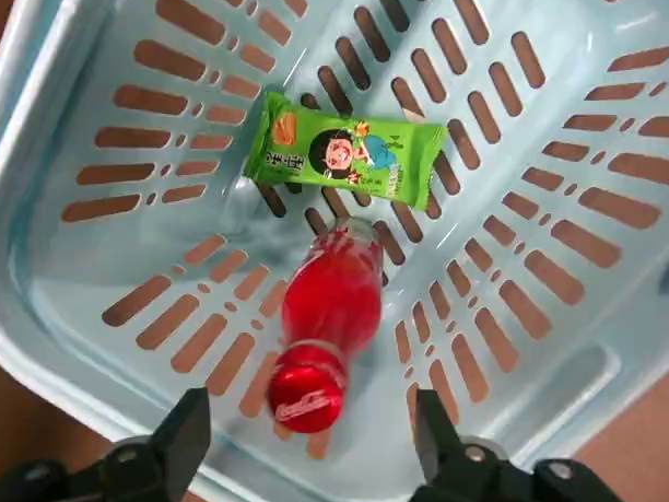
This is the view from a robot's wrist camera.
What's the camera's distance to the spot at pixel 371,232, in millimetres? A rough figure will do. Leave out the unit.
290

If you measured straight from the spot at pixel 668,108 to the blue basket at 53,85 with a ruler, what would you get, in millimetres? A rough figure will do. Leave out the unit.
242

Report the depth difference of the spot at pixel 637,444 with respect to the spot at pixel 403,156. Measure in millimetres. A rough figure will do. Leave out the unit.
77

